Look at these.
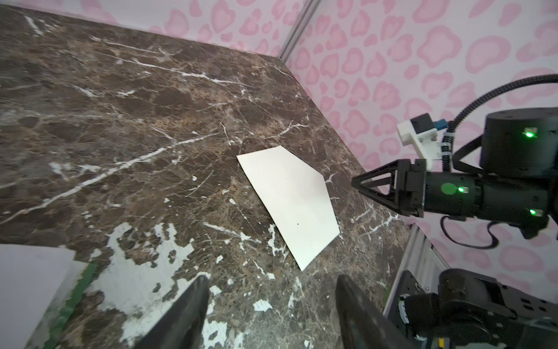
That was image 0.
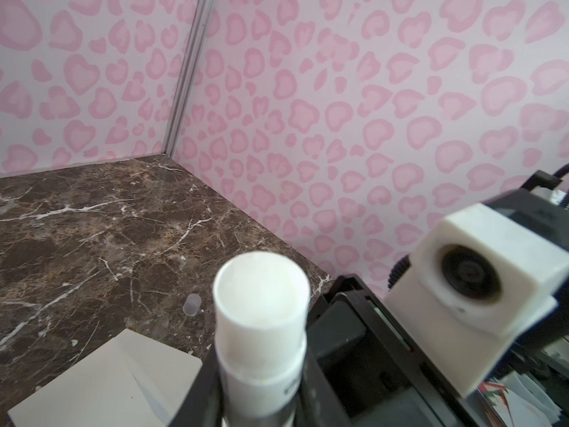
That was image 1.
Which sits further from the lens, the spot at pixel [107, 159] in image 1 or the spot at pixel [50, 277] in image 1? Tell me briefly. The spot at pixel [107, 159] in image 1 is further.
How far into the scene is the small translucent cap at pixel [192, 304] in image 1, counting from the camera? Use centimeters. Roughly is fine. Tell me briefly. 39 cm from the camera.
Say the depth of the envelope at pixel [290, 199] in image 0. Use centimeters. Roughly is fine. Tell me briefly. Somewhere near 38 cm.
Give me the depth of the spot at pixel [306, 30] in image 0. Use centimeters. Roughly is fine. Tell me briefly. It's about 70 cm away.
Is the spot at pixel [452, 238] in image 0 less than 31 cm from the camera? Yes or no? No
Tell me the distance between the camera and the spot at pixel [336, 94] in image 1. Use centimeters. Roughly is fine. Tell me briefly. Estimated at 64 cm.
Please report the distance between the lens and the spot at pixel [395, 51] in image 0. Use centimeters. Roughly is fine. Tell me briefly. Looks like 56 cm.
